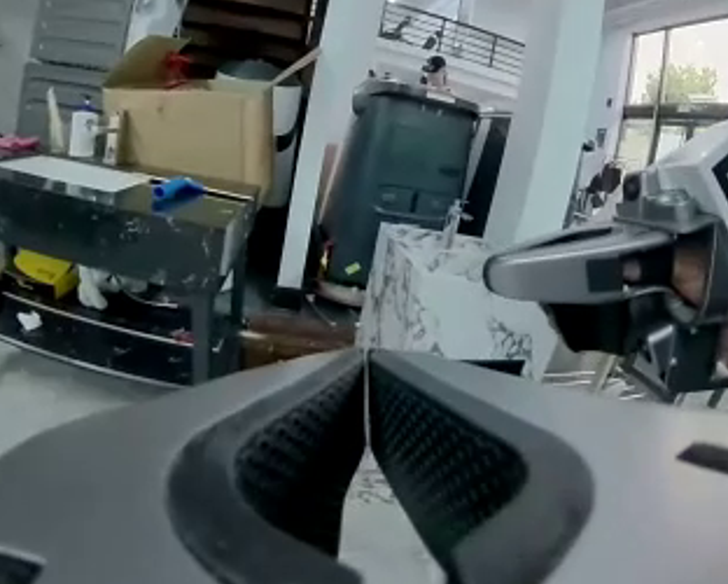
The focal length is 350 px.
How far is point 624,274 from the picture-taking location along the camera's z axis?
16.9cm

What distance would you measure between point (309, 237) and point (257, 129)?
507 millimetres

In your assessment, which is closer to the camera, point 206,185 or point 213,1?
point 206,185

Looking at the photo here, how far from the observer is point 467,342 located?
884 mm

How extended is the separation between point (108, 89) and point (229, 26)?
1929 mm

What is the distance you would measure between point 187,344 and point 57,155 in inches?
29.02

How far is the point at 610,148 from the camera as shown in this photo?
5.759 meters

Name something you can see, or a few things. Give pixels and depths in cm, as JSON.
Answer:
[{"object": "blue squeegee", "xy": [176, 192], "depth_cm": 75.8}]

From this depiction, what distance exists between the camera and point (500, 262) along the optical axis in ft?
0.630

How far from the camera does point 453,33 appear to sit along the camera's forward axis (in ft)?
16.351

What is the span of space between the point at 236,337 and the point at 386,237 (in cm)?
64.8

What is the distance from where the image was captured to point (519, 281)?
0.621ft

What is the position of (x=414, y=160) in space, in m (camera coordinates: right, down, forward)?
(0.216, -0.544, 1.392)

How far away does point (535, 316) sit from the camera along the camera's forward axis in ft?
2.966

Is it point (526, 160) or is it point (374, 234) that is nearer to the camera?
point (526, 160)

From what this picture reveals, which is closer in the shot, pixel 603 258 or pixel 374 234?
pixel 603 258

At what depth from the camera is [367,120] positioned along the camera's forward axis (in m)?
1.357

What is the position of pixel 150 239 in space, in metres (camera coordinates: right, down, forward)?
(-0.421, -0.084, 0.632)
